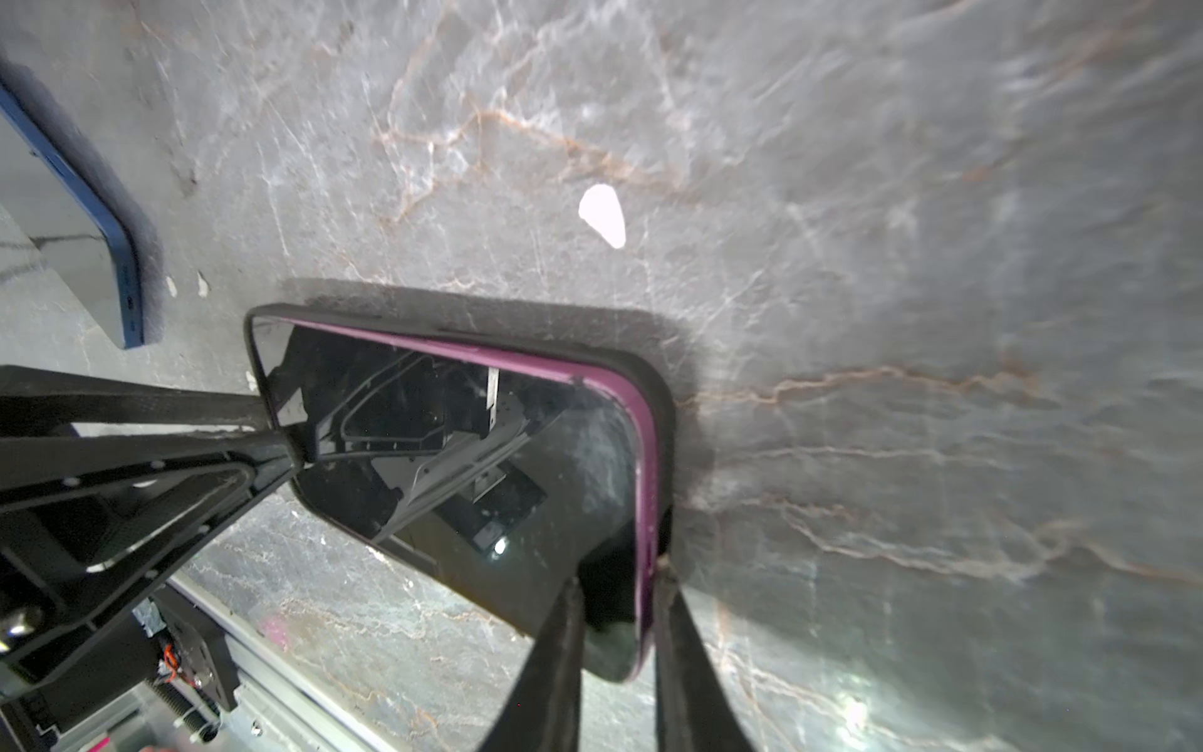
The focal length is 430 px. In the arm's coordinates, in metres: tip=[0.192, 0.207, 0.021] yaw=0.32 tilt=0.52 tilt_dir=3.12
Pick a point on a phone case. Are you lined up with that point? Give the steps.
Phone case: at (661, 403)
Spot straight below the gripper: (614, 600)
Offset right in the image ≈ 0.006 m
Offset up in the image ≈ 0.042 m
Image right, in the arm's axes = (cos(yaw), sin(yaw)) = (cos(0.32), sin(0.32)) = (0.949, 0.315)
Image up, in the arm's axes = (-sin(yaw), cos(yaw)) = (-0.315, 0.949)
Move = offset right × image right + offset up × image up = 0.006 × (0.949, 0.315) + 0.042 × (-0.315, 0.949) = (-0.008, 0.042) m
Target = tip + move = (0.192, 0.207) + (-0.008, 0.042) = (0.184, 0.249) m
Length of the move = √((-0.008)² + 0.042²) = 0.043 m
Lined up (within 0.02 m)? 0.043 ≥ 0.02, so no
